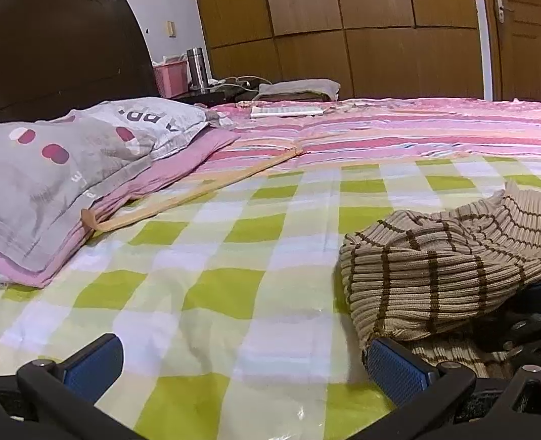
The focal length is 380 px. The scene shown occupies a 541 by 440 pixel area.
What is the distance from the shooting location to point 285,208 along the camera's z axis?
424 mm

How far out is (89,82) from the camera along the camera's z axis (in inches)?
39.09

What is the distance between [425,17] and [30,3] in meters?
1.999

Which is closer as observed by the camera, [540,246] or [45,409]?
[45,409]

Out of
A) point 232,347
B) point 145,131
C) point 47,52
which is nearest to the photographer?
point 232,347

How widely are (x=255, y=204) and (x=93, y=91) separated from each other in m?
0.848

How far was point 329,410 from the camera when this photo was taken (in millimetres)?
179

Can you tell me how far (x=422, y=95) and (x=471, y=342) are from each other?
220.2 centimetres

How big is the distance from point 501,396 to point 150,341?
0.230 m

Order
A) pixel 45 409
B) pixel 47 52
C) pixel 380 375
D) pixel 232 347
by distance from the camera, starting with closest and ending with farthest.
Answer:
pixel 45 409 < pixel 380 375 < pixel 232 347 < pixel 47 52

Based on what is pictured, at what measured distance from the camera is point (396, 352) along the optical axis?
11.9cm

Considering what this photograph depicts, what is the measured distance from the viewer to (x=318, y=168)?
1.892ft

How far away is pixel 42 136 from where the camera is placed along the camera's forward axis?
1.449 ft

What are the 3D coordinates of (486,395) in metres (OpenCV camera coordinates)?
(0.059, 0.045, 0.081)

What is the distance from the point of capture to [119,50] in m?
1.138

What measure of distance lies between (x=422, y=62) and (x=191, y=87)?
1376 millimetres

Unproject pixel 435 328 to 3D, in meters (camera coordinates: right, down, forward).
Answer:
(0.092, 0.058, 0.189)

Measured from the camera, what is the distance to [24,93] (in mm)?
752

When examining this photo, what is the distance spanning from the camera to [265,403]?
0.617 feet

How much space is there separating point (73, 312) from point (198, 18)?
2.268 metres

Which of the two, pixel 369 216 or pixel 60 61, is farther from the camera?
pixel 60 61

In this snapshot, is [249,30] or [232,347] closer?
[232,347]

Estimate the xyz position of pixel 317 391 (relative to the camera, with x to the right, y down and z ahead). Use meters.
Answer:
(0.027, 0.093, 0.191)
